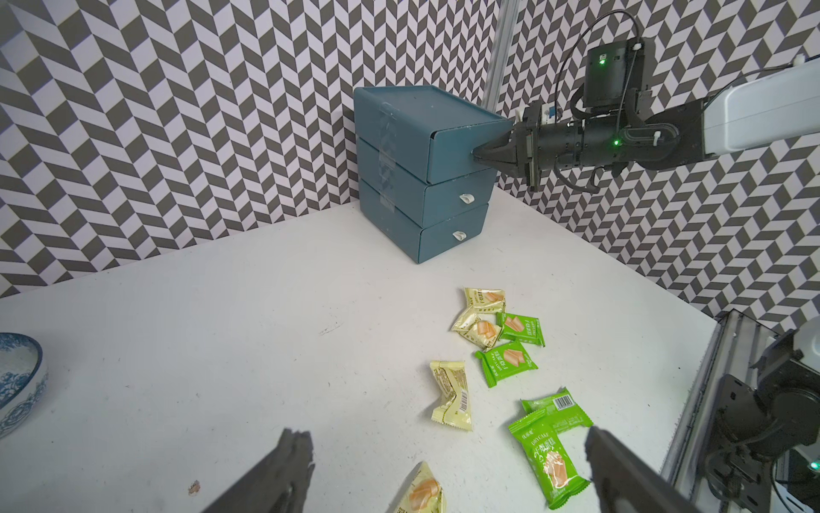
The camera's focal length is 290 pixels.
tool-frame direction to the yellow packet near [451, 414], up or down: down
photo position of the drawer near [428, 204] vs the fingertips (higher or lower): higher
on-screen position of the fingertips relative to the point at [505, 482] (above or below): above
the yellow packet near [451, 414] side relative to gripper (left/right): right
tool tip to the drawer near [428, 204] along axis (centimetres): 41
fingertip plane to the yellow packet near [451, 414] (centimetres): 17
